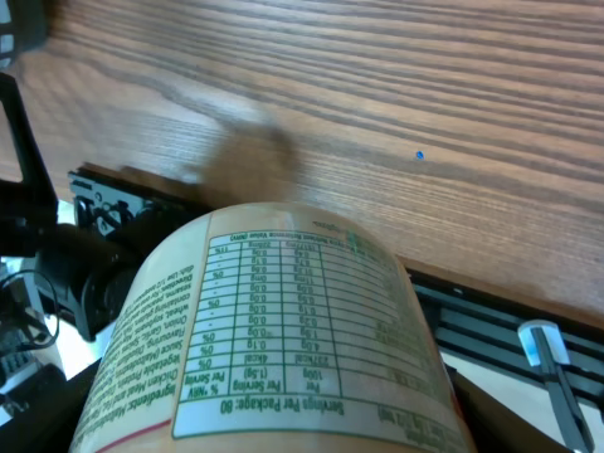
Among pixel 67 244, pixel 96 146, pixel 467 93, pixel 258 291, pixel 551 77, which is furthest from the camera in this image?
pixel 96 146

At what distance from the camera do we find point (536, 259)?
31.0 centimetres

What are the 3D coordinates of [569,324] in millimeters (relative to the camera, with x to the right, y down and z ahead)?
(198, 72, 315)

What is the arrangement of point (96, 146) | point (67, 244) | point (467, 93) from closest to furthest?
point (467, 93)
point (67, 244)
point (96, 146)

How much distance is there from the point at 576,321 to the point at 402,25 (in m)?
0.251

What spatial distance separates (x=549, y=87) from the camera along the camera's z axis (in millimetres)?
260

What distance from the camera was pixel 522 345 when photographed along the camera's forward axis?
31.6 centimetres

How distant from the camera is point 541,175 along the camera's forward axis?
0.931 ft

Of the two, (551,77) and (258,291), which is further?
(551,77)

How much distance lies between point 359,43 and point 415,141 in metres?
0.081

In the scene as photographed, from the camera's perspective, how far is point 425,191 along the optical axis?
0.320 meters

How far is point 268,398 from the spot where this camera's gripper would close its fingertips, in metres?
0.040

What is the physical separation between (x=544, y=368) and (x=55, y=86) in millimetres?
526

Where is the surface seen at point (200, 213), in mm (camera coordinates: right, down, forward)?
(-102, -13, 402)

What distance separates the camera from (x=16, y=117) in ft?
0.711

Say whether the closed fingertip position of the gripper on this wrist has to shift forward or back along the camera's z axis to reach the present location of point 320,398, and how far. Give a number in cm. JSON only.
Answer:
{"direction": "back", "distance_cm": 3.7}

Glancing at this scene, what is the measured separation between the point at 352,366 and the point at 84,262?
0.936 feet

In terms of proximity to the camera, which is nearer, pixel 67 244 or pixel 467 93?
pixel 467 93

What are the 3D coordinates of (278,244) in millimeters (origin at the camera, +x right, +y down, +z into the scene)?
(-5, 4, 81)

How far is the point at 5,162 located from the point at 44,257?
1.053 feet

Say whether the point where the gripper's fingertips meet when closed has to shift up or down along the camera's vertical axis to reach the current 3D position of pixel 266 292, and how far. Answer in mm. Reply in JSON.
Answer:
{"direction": "up", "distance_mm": 23}

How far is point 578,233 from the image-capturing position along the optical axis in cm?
29.2

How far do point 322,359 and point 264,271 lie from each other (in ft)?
0.066

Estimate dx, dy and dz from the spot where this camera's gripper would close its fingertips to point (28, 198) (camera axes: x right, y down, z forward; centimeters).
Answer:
(-14.7, -5.1, 12.4)

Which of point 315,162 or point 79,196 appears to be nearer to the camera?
point 315,162

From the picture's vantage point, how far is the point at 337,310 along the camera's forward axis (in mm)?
71

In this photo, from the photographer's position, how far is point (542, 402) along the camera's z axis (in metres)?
0.075
